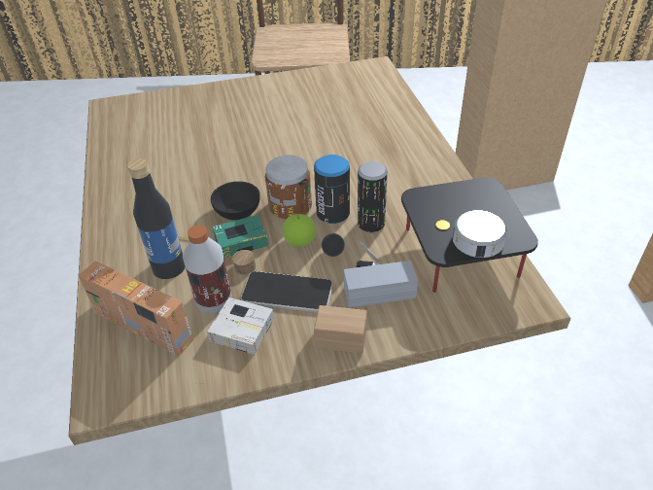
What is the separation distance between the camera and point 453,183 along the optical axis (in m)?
1.118

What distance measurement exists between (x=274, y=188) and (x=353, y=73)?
0.604 meters

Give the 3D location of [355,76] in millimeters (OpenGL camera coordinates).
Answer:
(75, 444, -1587)

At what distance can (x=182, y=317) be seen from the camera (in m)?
0.930

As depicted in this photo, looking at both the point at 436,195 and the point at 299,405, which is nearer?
the point at 436,195

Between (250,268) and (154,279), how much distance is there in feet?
0.562

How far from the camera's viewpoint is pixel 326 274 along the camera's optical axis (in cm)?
107.7

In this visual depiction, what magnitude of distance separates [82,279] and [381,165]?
53.8cm

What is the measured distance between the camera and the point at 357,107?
4.844ft

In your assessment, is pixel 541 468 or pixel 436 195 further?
pixel 541 468

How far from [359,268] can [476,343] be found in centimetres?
22.7

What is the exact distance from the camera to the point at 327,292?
1.036 meters

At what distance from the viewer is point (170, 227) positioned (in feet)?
3.344

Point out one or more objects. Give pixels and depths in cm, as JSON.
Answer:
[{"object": "bottle", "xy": [206, 270], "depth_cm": 95.3}, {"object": "phone", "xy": [287, 291], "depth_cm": 104.1}, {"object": "block", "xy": [340, 329], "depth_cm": 92.6}]

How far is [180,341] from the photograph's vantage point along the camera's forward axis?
0.948m

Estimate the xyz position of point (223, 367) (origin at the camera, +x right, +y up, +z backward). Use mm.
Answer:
(-160, -191, -941)

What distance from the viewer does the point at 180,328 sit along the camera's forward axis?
3.069 ft

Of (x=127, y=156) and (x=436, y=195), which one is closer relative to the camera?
(x=436, y=195)
